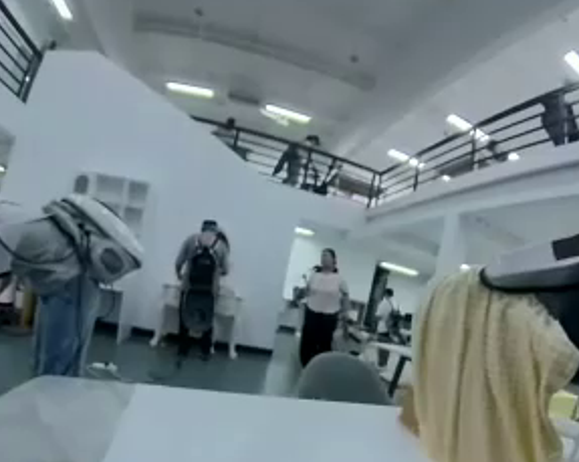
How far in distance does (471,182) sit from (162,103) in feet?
12.711

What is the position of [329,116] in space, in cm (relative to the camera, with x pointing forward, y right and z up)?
(851.9, 108.2, 315.0)

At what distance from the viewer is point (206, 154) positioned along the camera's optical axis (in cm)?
394.5

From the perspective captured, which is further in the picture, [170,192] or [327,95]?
[327,95]

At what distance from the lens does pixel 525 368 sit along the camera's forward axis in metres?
0.159

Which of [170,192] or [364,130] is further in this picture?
[364,130]

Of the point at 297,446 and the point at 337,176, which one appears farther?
the point at 337,176

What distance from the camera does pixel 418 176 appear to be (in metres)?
5.213

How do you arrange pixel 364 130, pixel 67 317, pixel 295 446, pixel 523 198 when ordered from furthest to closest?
pixel 364 130, pixel 523 198, pixel 67 317, pixel 295 446

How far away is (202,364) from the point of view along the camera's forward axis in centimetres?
283.5

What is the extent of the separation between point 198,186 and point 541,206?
3854 millimetres

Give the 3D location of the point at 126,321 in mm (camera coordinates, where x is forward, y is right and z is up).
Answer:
(3091, -1869, -948)

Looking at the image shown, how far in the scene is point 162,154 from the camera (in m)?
3.748

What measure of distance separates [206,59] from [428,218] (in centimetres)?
603.3

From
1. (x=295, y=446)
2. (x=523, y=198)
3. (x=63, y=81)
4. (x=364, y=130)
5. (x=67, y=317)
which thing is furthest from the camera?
(x=364, y=130)

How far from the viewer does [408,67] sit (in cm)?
581.0

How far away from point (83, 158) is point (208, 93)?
544.7 centimetres

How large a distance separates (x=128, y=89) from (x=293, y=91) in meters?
4.825

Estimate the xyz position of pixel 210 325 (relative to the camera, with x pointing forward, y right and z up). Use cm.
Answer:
(306.1, -84.2, -98.0)

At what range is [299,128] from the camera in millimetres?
8864

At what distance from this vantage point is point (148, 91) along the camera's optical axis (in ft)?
12.558

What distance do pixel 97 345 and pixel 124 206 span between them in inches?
65.18

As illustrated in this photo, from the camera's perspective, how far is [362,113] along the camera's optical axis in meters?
7.636
